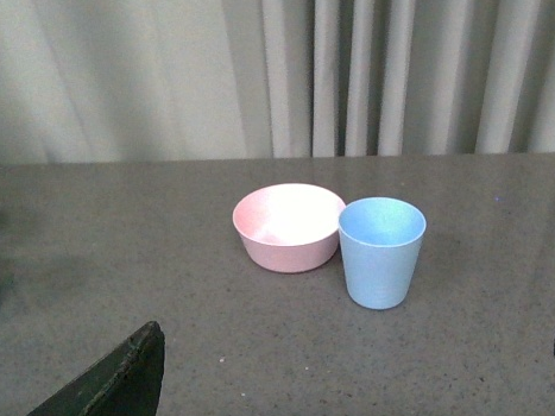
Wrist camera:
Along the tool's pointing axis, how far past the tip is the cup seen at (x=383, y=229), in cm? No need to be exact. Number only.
32
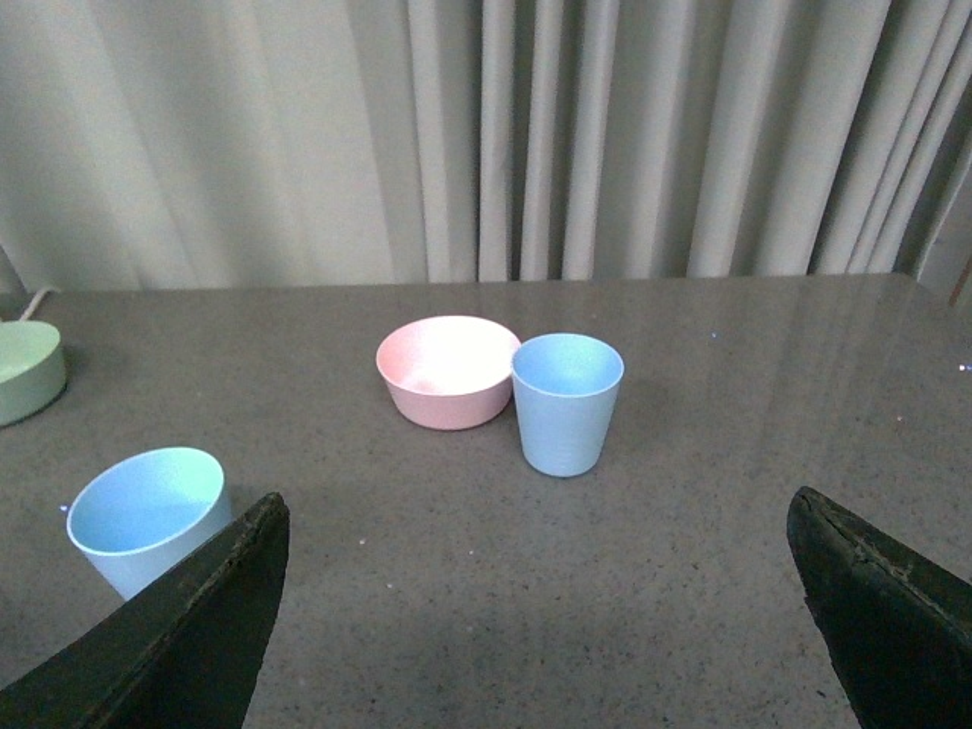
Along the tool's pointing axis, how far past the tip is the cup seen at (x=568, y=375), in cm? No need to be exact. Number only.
32
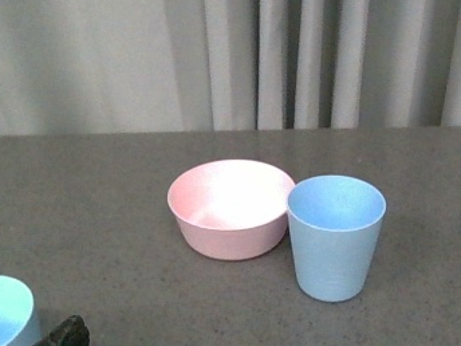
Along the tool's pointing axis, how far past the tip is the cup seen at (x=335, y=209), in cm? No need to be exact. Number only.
32
